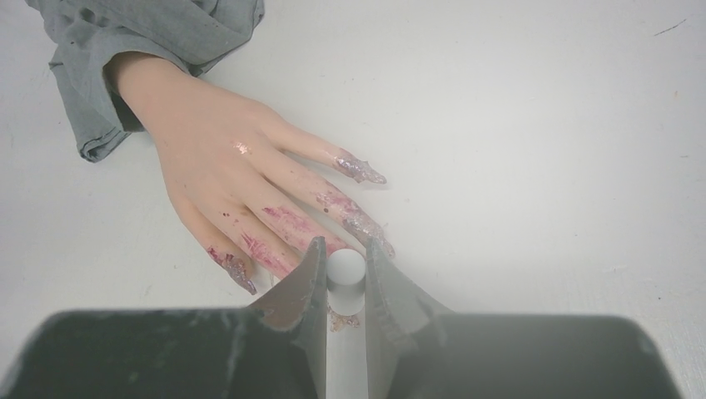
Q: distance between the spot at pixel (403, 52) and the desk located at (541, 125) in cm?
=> 9.5 centimetres
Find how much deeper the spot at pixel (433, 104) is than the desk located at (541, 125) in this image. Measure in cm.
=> 2.7 centimetres
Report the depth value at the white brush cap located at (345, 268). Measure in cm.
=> 13.1 centimetres
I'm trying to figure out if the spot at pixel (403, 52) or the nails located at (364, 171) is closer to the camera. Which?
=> the nails located at (364, 171)
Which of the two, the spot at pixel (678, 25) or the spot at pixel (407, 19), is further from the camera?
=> the spot at pixel (407, 19)
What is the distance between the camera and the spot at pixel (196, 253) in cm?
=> 22.7 centimetres
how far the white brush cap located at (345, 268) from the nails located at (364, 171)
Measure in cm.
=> 6.5 centimetres
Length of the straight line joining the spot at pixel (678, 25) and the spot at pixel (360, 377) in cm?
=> 22.1 centimetres
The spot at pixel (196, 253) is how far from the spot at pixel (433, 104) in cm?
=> 17.0 centimetres
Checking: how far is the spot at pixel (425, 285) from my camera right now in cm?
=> 16.8 centimetres
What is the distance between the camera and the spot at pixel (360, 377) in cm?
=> 16.4 centimetres
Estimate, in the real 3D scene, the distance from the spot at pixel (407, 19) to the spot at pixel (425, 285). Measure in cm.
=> 16.9 centimetres
